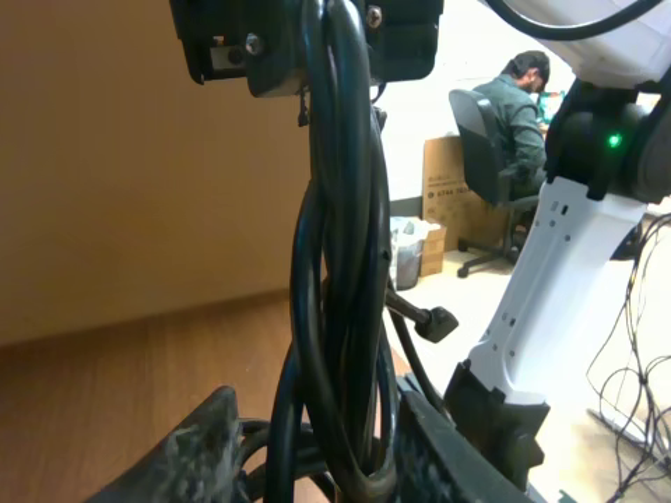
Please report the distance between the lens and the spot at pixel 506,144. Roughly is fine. About 2304mm
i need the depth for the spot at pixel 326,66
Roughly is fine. About 91mm
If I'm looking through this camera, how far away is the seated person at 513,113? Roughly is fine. About 2237mm
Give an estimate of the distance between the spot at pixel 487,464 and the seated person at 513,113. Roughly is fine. About 2438mm
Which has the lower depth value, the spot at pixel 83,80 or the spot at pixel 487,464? The spot at pixel 487,464
